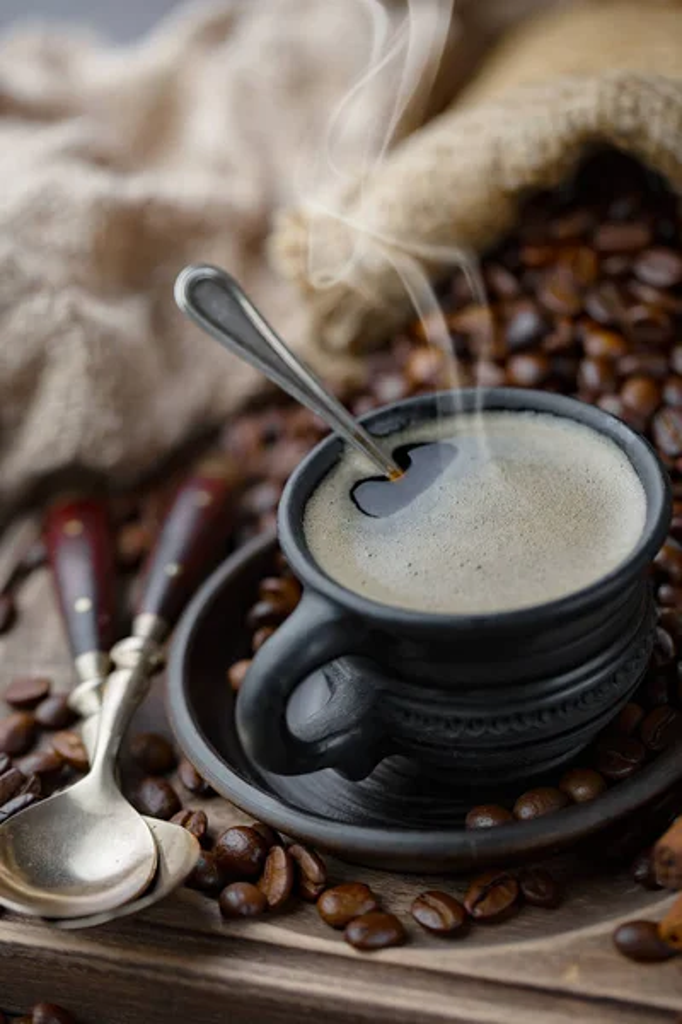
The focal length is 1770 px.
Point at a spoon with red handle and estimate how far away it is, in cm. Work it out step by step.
Location: (84, 589)
Edge pixels: (75, 495), (94, 714)
Apparent size = √((94 - 75)² + (714 - 495)²) = 220 px
True size ≈ 5.7 cm
Depth = focal length · true size / apparent size = 1770 · 5.7 / 220 = 45.9 cm
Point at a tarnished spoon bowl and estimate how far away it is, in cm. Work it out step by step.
Location: (164, 881)
Edge pixels: (63, 929), (193, 837)
Apparent size = √((193 - 63)² + (929 - 837)²) = 159 px
True size ≈ 3.3 cm
Depth = focal length · true size / apparent size = 1770 · 3.3 / 159 = 36.7 cm
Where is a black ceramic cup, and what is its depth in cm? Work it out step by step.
Location: (449, 659)
Edge pixels: (241, 731), (664, 536)
Apparent size = √((664 - 241)² + (731 - 536)²) = 466 px
True size ≈ 9.2 cm
Depth = focal length · true size / apparent size = 1770 · 9.2 / 466 = 34.9 cm
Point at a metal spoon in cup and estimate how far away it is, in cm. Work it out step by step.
Location: (268, 354)
Edge pixels: (181, 272), (399, 477)
Apparent size = √((399 - 181)² + (477 - 272)²) = 299 px
True size ≈ 6.5 cm
Depth = focal length · true size / apparent size = 1770 · 6.5 / 299 = 38.5 cm
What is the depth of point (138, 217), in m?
0.556
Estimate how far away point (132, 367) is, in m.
0.537
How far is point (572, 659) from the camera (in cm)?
34.6
